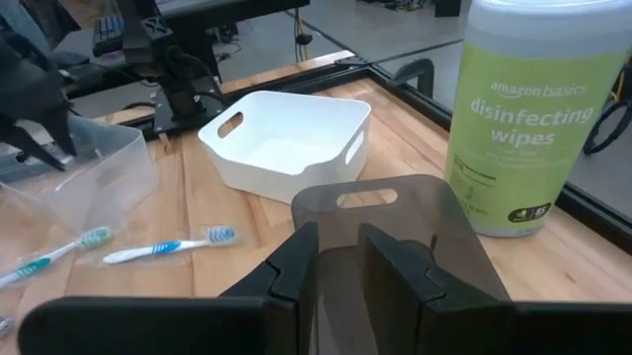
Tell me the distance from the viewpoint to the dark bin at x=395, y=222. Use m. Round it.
0.32 metres
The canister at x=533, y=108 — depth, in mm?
230 millimetres
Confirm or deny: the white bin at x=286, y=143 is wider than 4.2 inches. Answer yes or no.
yes
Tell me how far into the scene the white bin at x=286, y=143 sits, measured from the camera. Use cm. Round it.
50 centimetres
